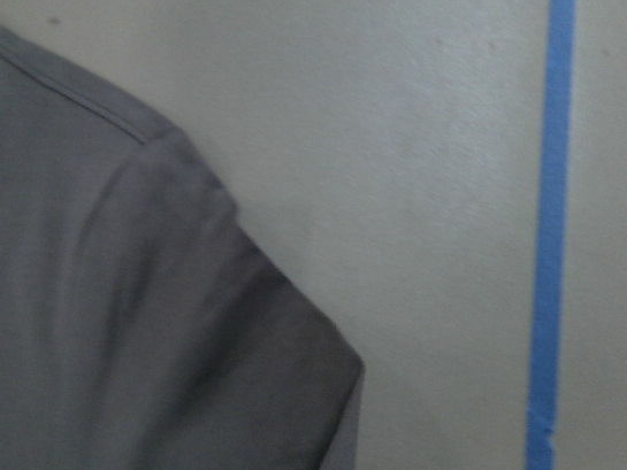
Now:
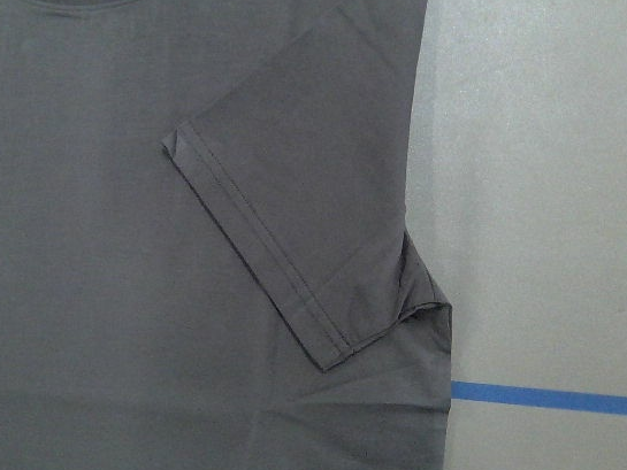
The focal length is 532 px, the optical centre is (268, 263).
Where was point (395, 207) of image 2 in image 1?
out of view
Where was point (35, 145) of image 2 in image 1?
out of view
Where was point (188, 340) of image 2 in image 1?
out of view
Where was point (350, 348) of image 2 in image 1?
out of view
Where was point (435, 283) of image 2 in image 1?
out of view
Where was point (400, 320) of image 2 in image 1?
out of view
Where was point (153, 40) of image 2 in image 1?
out of view
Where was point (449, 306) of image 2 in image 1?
out of view
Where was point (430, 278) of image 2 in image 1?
out of view
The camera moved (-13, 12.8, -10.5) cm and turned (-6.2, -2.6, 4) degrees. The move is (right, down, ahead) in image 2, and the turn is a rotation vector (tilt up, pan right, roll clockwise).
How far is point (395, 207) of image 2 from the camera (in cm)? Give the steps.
Same point in image 1: out of view, so can't triangulate
Depth ≈ 31.4 cm
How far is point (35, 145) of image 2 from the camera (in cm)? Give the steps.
Same point in image 1: out of view, so can't triangulate
Depth ≈ 35.3 cm
